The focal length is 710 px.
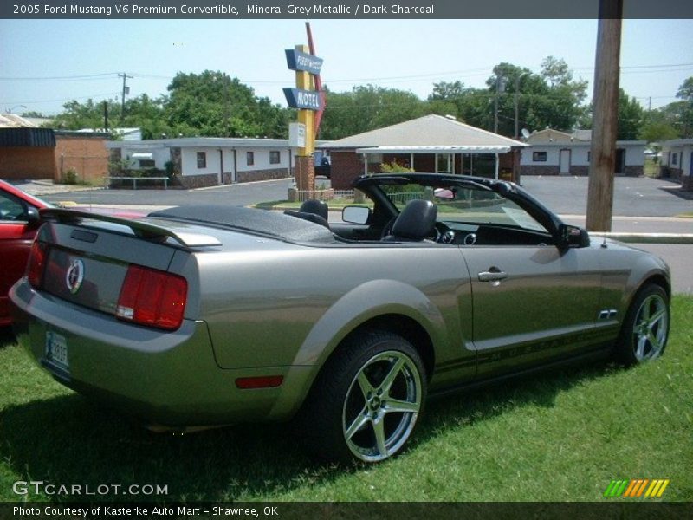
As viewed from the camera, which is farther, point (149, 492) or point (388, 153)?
point (388, 153)

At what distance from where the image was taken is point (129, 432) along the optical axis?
3.83m

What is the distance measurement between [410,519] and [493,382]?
1362 mm

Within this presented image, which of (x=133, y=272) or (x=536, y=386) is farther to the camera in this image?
(x=536, y=386)

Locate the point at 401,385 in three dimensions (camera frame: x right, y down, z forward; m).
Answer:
(0.28, 0.65, 3.67)

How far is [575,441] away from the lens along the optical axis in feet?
12.7

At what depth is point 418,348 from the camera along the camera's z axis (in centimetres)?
375

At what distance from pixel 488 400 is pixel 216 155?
44938 mm

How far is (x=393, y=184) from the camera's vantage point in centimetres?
509

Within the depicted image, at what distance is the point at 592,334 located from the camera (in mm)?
4719

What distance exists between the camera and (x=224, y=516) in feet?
9.63

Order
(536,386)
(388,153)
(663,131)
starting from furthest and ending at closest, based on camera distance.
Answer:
1. (663,131)
2. (388,153)
3. (536,386)

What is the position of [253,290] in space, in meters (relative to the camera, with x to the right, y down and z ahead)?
(-0.40, 0.13, 3.01)

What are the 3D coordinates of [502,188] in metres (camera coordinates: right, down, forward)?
(0.96, -0.44, 4.36)

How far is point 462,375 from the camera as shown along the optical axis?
394cm

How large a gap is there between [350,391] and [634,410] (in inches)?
79.1

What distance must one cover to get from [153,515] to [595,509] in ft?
6.29

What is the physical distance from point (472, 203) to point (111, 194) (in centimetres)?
3663

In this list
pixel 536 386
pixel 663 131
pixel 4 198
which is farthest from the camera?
pixel 663 131

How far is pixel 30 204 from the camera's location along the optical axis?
5820 millimetres

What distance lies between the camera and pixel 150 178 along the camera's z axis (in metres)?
43.6

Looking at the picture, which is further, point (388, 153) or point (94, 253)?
point (388, 153)

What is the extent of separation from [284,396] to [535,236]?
252cm
